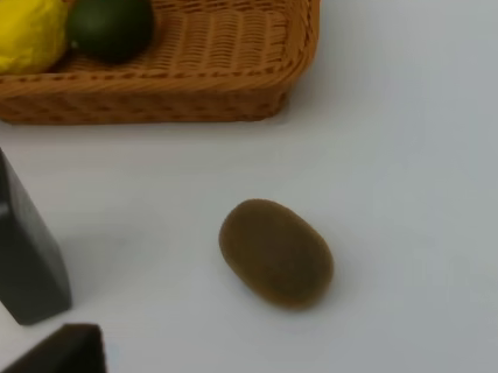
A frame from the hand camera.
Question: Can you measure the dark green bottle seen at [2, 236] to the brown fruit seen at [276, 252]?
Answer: They're about 15.1 centimetres apart.

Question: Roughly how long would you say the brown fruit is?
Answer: It's 8.2 centimetres long.

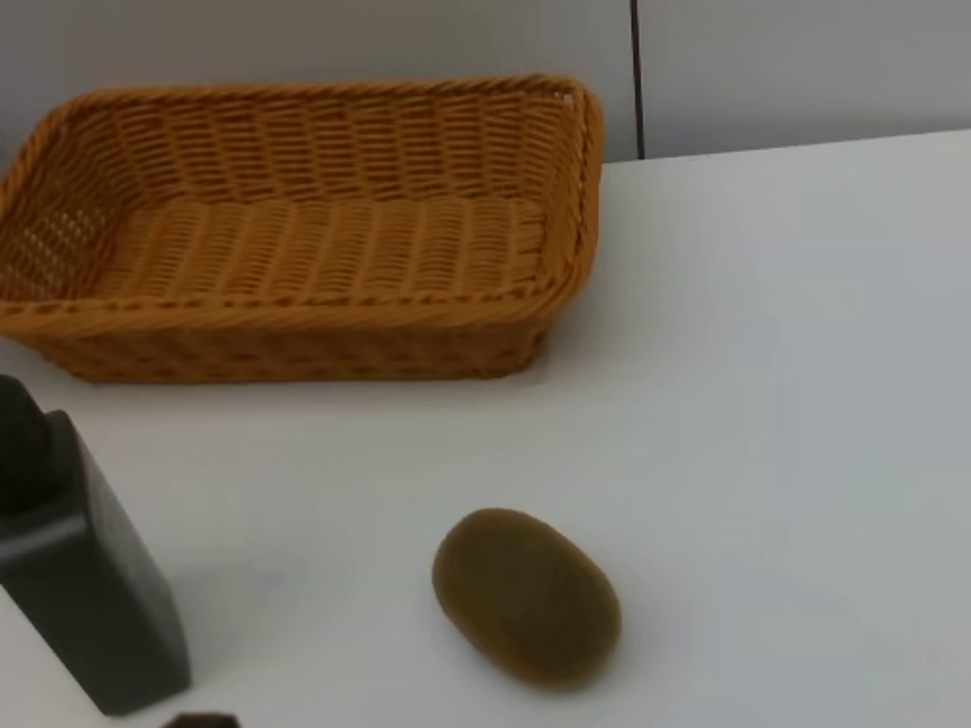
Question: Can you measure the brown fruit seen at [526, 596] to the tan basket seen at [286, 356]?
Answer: They're about 19.8 centimetres apart.

